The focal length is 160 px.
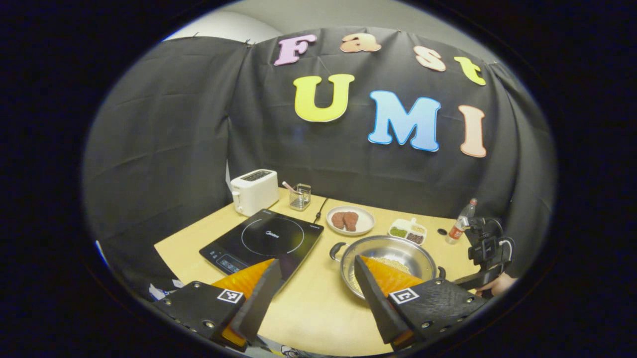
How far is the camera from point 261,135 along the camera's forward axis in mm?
928

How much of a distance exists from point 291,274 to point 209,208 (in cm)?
90.5

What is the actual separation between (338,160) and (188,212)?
40.59 inches

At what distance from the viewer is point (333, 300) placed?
30.2 centimetres

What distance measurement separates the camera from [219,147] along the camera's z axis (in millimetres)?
918

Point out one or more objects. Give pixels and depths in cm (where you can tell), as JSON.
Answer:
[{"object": "induction cooktop", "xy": [264, 241], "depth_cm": 46.0}, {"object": "white toaster", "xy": [255, 190], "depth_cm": 63.1}, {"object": "steel pot", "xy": [385, 251], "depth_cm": 45.8}, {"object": "table", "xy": [318, 318]}, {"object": "small wire basket", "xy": [299, 196]}]

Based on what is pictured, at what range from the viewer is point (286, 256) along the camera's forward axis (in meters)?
0.409

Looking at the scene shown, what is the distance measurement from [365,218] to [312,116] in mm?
639

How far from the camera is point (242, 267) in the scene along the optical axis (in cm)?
33.7

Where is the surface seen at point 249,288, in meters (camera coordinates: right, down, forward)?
(-0.052, 0.090, 0.084)

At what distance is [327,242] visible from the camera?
54.2cm

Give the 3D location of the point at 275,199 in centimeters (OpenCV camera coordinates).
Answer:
(-22.1, 10.1, 79.2)

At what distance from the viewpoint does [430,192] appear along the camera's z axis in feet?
2.251

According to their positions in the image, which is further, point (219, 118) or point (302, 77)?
point (219, 118)

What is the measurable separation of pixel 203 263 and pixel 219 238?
0.120 m

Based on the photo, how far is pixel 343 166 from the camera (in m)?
0.815

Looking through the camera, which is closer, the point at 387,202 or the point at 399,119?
the point at 399,119

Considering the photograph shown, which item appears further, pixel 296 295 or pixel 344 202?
pixel 344 202
